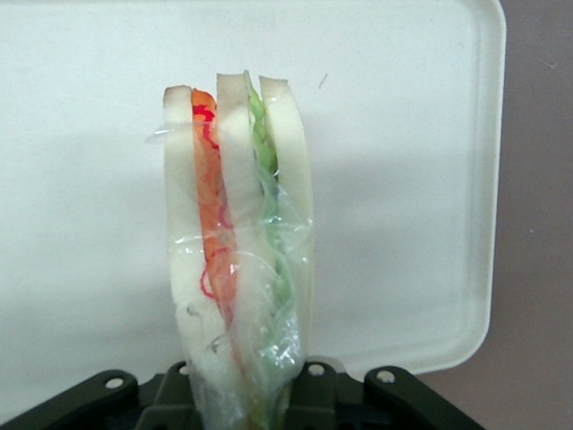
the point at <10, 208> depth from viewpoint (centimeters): 22.1
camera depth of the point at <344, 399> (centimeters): 11.0
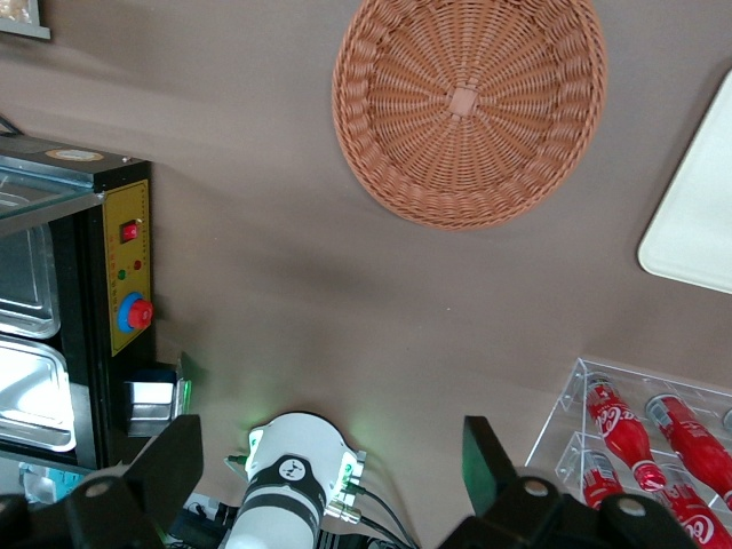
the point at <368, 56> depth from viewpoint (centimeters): 50.3
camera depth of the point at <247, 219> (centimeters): 61.9
